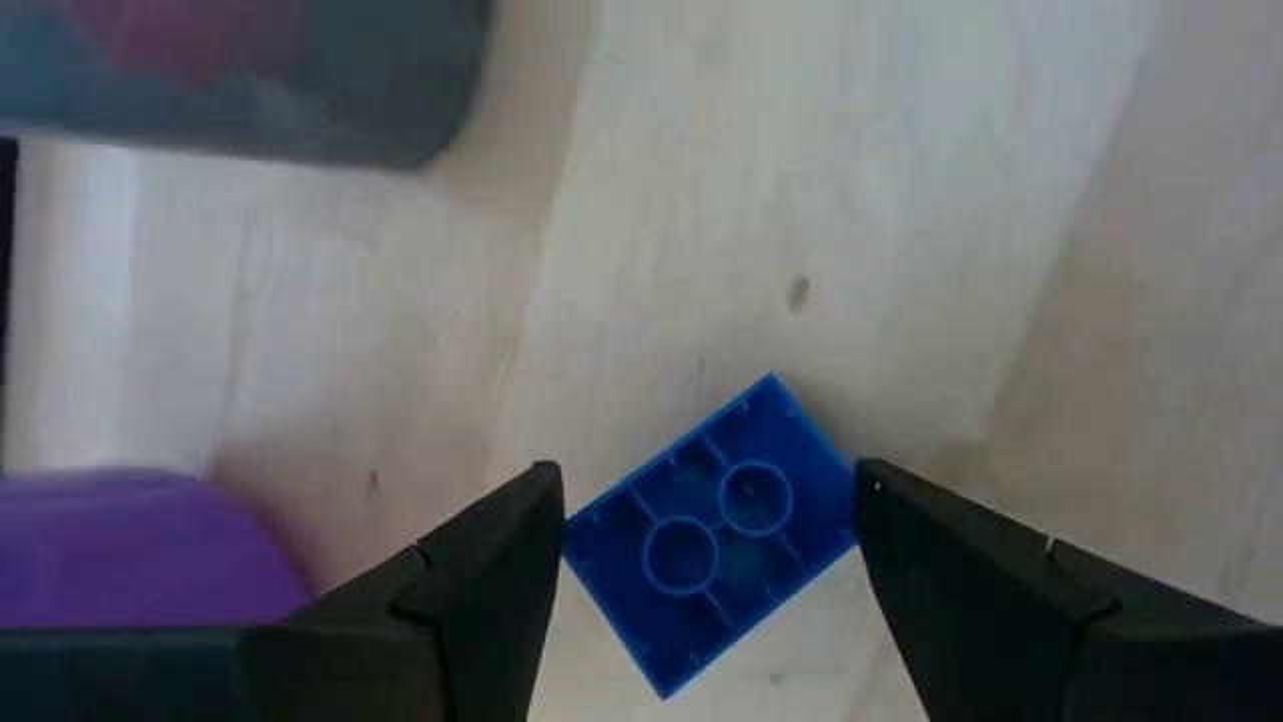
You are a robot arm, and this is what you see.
I'm curious how wide the small blue brick is. [m]
I'd say 0.030 metres.
Find the distance between the small blue brick and the camera. [m]
I'd estimate 0.105 metres.
How long is the small blue brick in actual size in m?
Estimated 0.045 metres.
